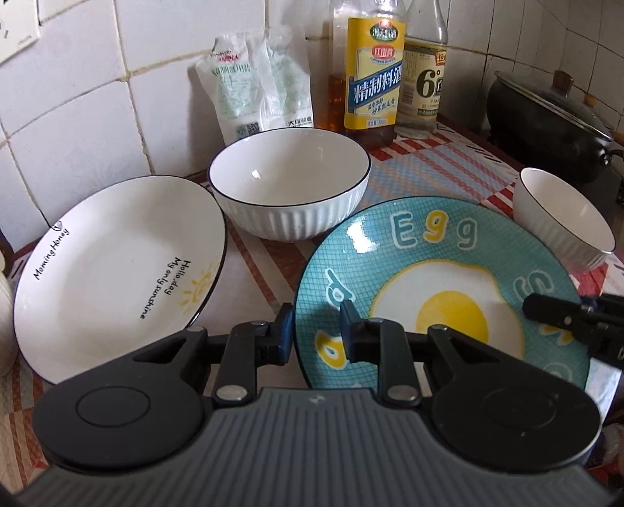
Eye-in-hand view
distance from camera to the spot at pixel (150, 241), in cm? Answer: 21.8
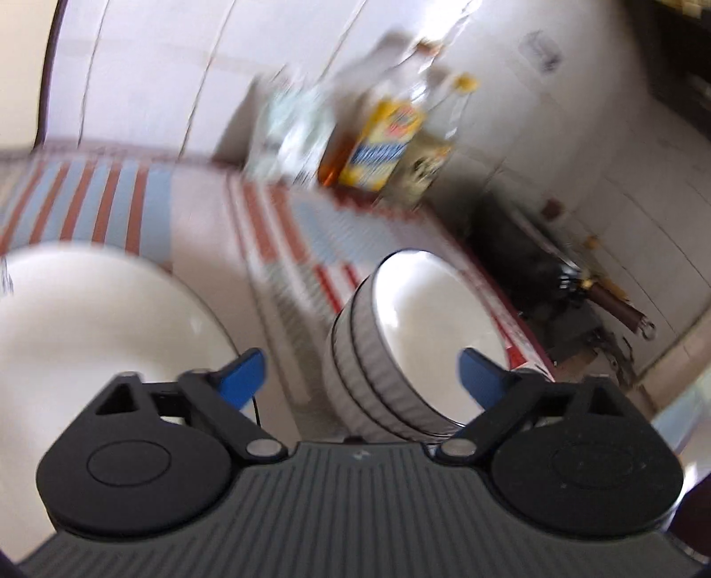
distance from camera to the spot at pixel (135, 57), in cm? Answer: 24.7
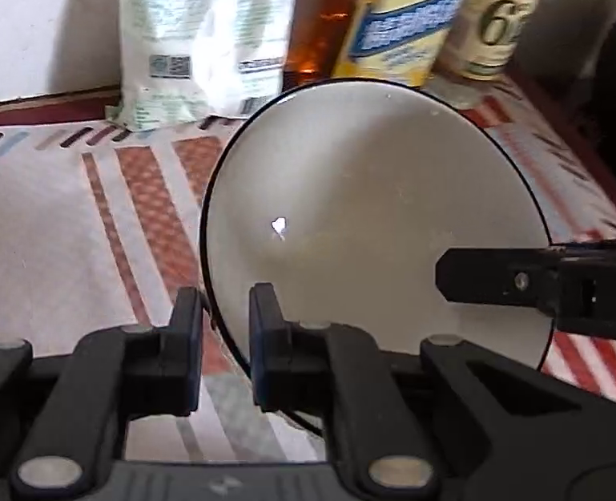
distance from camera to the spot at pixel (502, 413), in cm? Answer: 7.7
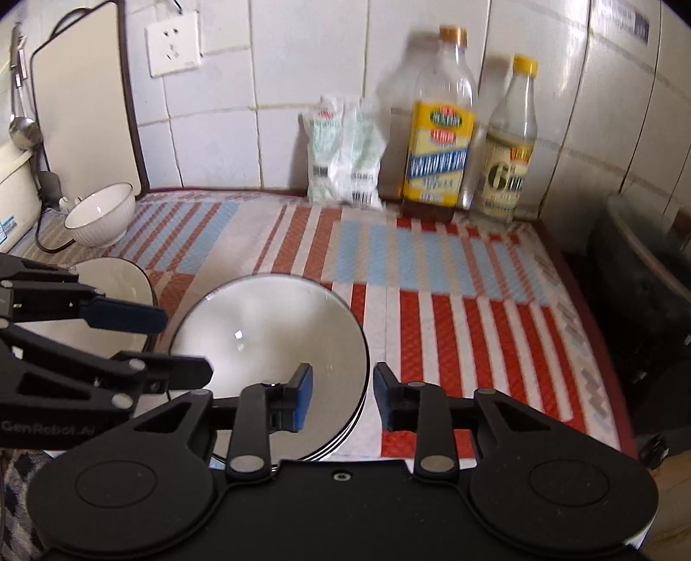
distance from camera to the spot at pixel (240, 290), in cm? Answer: 18.7
